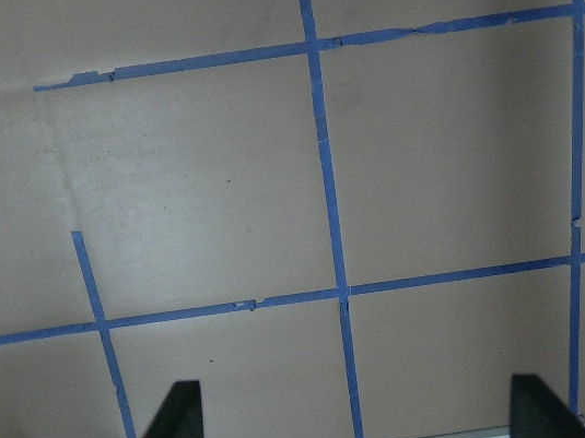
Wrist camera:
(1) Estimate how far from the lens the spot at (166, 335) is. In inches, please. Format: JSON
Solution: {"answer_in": 20.9}
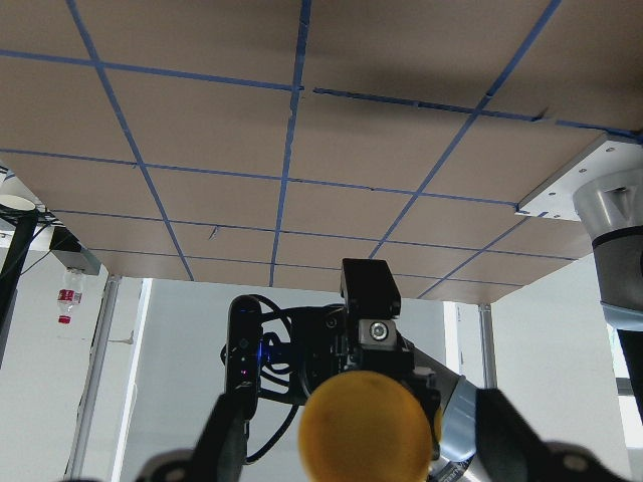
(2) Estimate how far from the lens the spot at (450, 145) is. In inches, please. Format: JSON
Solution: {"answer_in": 27.3}
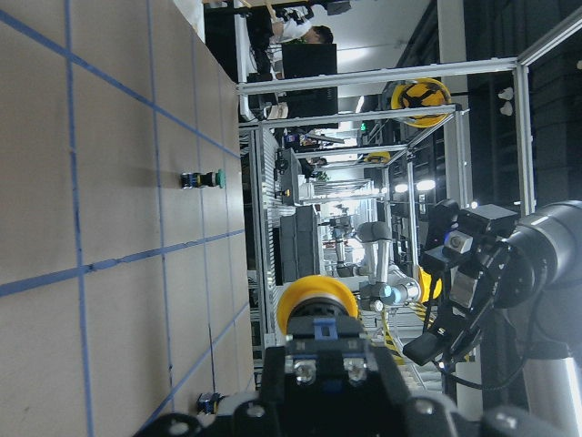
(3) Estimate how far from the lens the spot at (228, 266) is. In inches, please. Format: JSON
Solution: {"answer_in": 45.8}
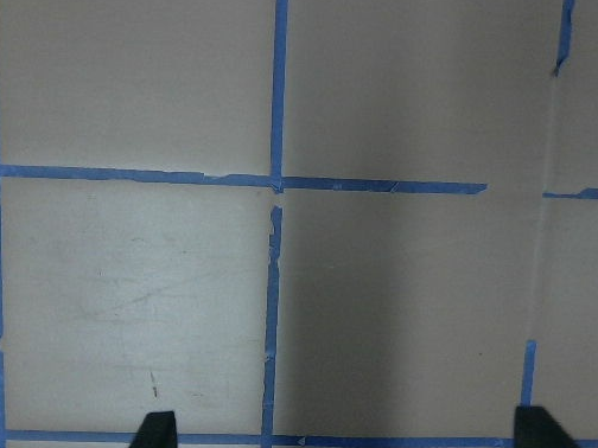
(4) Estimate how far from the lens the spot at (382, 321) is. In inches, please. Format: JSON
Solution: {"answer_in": 19.7}
